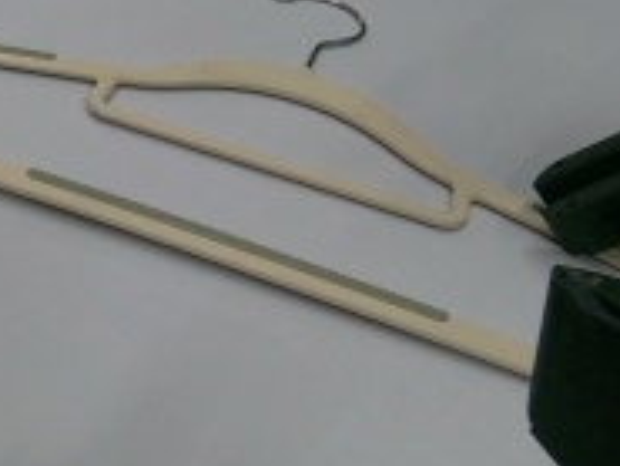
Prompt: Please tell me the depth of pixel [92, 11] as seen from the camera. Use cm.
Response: 33.8

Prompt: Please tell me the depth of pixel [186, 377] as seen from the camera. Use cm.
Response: 20.7

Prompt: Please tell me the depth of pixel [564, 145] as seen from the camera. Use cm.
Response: 34.3

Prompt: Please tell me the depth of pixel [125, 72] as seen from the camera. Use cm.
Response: 30.3

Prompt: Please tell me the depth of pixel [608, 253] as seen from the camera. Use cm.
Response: 29.7

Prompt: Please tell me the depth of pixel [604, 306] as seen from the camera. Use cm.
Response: 9.1

